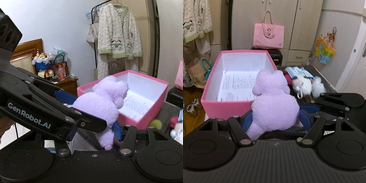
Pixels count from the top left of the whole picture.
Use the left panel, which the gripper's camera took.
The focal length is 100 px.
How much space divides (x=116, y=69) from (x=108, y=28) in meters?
0.755

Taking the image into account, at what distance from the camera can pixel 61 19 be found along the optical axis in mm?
1165

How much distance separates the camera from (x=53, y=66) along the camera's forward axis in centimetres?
124.3

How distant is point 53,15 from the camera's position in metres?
1.085

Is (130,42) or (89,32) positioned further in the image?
(89,32)

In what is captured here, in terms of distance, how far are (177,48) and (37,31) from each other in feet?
5.359

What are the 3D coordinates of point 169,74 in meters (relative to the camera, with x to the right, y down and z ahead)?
(0.810, -0.197, 0.872)

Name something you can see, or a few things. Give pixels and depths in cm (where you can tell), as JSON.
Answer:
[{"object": "yellow-green ball", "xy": [155, 124], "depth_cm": 24.7}, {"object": "plush", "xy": [103, 102]}]

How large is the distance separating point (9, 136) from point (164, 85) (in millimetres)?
588

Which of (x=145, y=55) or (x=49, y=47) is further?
(x=49, y=47)

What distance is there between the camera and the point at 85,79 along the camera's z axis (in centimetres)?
171.7

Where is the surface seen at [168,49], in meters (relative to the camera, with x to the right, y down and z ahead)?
(0.776, -0.441, 0.792)

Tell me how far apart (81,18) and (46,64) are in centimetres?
86.0

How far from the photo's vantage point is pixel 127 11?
2.948 ft

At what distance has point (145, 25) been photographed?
3.160 feet

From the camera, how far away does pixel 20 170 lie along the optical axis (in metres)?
0.032

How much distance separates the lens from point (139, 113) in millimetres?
330

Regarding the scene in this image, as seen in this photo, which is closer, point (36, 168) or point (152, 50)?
point (36, 168)
